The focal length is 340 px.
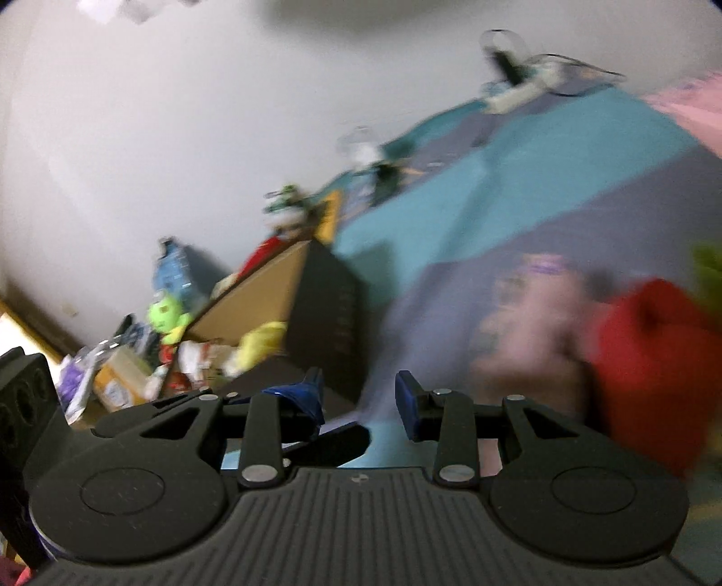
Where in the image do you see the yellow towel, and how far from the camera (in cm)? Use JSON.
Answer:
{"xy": [262, 343], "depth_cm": 42.5}

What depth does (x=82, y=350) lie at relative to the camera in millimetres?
918

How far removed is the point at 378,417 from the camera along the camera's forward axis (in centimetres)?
28.6

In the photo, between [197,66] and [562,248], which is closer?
[562,248]

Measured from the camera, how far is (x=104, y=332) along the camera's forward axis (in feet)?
4.358

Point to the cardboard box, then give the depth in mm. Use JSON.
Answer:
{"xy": [266, 289], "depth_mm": 465}

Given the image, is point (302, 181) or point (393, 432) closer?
point (393, 432)

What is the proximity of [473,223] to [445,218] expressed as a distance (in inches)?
2.03

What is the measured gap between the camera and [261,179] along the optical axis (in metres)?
0.737

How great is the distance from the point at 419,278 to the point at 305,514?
325mm

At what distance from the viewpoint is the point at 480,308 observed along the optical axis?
29.0cm

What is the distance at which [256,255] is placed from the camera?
71.2 cm

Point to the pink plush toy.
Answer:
(533, 334)

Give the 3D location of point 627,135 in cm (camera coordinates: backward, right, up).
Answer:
(-26.5, 31.2, 18.8)

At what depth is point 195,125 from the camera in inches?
25.03

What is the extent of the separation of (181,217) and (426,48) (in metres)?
0.751

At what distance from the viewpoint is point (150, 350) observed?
0.918m

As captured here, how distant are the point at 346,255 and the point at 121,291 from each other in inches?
42.97

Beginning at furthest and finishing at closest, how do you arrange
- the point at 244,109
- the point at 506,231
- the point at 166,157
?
the point at 166,157 → the point at 244,109 → the point at 506,231

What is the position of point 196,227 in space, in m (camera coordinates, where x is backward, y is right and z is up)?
(-0.854, -0.466, 0.192)
